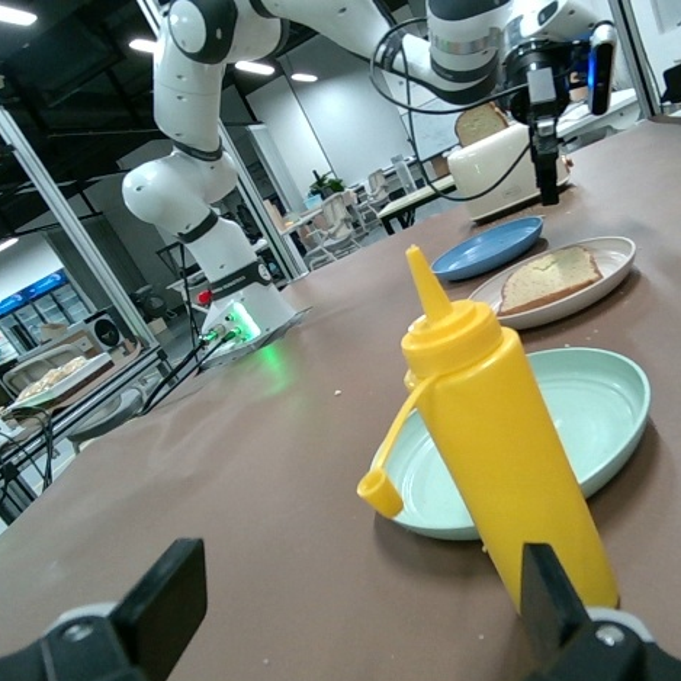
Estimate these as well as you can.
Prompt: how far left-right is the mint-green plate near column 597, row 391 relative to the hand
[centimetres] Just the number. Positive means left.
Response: -14.8

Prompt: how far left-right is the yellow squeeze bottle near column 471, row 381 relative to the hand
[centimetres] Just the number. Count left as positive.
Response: -3.4

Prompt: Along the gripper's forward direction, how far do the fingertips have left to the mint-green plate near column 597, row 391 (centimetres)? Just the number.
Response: 23.4

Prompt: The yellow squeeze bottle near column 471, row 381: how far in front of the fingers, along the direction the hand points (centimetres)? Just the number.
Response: 3.9

